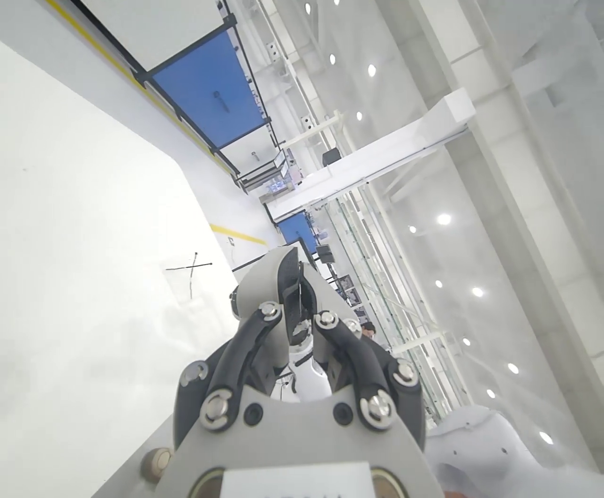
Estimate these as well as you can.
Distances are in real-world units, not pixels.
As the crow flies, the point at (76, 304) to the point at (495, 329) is 4.73 meters.
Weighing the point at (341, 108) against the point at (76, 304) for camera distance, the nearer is the point at (76, 304).
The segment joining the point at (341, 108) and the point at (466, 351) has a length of 5.72 meters.
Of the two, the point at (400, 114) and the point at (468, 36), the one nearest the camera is the point at (468, 36).
